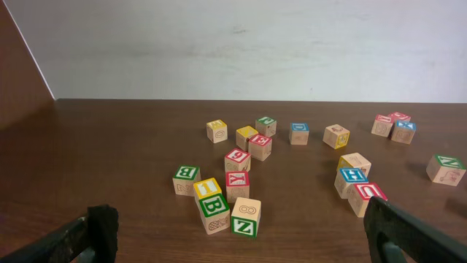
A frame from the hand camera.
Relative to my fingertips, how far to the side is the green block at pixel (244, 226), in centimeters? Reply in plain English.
Compared with the fingertips, the green block at pixel (244, 226) sits off to the side by 1.2cm right.
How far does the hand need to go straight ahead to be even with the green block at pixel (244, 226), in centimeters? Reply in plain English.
The remaining forward travel before the fingers are even with the green block at pixel (244, 226) is 12.4cm.
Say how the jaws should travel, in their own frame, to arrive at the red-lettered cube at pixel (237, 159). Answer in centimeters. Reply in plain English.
In the gripper's own frame, the offset from the fingertips to the red-lettered cube at pixel (237, 159) is 0.6cm right, 12.1cm down and 23.0cm forward.
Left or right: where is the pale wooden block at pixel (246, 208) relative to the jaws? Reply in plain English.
Relative to my fingers, the pale wooden block at pixel (246, 208) is on my right.
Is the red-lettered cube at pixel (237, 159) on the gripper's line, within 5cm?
No
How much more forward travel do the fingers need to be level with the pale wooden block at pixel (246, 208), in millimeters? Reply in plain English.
Looking down the gripper's axis, the fingertips are behind the pale wooden block at pixel (246, 208) by 136mm.
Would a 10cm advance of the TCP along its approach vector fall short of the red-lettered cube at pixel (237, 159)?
Yes
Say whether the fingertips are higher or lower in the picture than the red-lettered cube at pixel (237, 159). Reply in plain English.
The fingertips are lower in the picture.
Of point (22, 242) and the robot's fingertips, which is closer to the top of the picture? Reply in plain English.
The robot's fingertips are nearer the top of the picture than point (22, 242).
